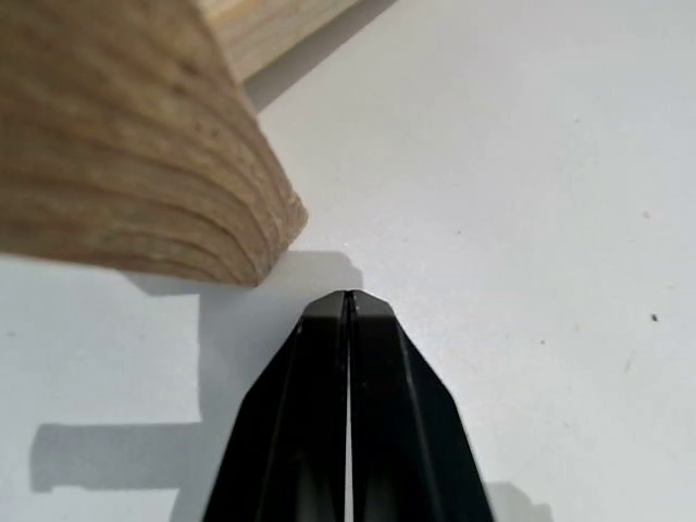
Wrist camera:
Measured from the camera, the point at (309,110) is four inches away.
Measured point to point, the point at (171,469) and the point at (278,165) are three inches apart.
The range from the camera to the point at (185,132) is two inches.
From where the picture was taken, the point at (278,165) is about three inches away.
Measured from the camera, the farther of the point at (171,469) and the point at (81,166) is the point at (171,469).
The depth at the point at (60,504) is three inches.
From where the picture was taken, the point at (582,431) is about four inches away.
